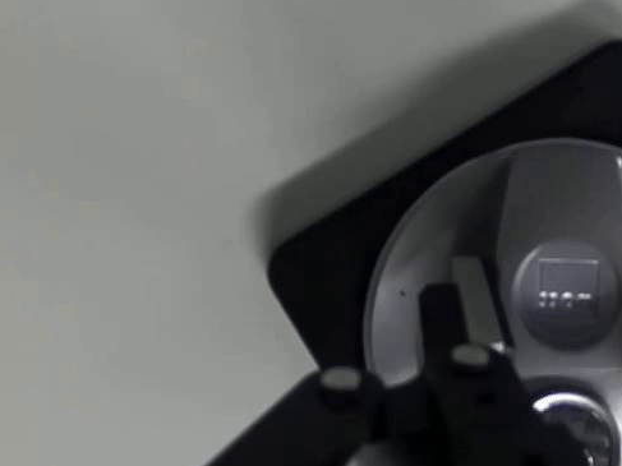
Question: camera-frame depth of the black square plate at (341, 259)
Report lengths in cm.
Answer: Close to 18.5 centimeters.

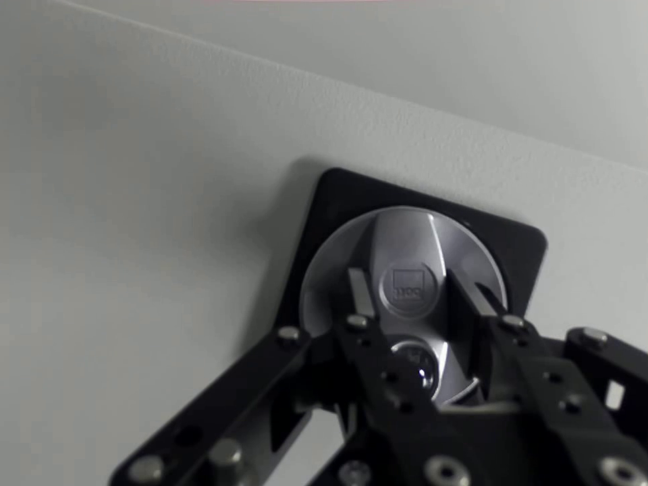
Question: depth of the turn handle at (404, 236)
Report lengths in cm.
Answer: Close to 17.3 centimeters.

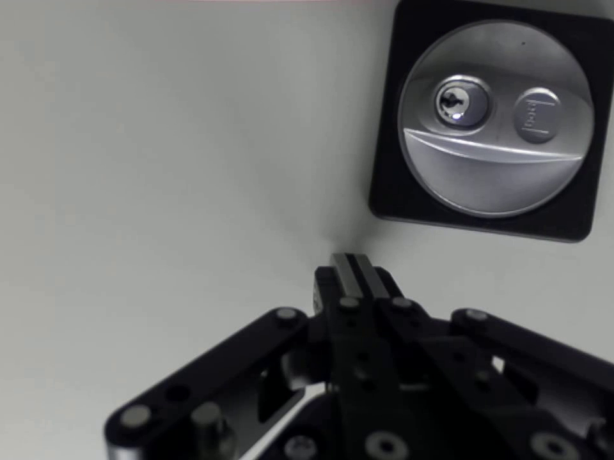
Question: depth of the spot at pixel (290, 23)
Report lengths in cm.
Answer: Close to 16.9 centimeters.

